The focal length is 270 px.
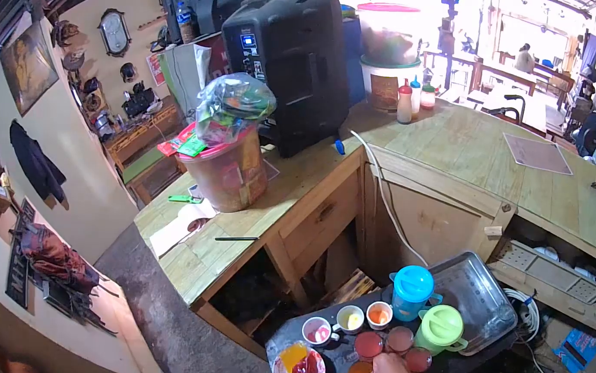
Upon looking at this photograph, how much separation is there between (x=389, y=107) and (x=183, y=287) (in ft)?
3.104

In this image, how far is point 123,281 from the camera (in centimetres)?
179.7

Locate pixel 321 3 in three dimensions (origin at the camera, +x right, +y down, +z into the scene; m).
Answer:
(0.042, -0.543, 0.652)

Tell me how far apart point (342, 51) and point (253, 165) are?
46.7 cm

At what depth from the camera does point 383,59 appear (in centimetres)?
88.1

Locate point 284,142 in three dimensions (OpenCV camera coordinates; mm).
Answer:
(-49, -151, 917)

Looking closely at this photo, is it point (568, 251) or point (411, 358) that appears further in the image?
point (568, 251)

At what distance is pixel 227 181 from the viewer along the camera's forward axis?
720 millimetres

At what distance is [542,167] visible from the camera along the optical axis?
65.8 centimetres

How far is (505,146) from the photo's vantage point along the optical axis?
0.781m

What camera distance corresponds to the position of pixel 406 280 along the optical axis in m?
0.622

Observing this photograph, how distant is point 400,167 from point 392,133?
0.591 feet

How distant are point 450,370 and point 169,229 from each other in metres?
0.979

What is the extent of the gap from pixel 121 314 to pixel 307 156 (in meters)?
1.607

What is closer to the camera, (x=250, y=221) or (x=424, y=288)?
(x=424, y=288)

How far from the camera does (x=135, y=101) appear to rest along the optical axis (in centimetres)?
279.2

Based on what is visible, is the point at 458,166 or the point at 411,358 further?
the point at 458,166

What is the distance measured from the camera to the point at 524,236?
754mm

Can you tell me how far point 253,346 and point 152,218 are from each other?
56.3cm

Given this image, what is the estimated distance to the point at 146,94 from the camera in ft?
9.257

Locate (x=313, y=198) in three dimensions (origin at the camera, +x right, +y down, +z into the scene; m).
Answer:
(0.049, 0.035, 0.820)
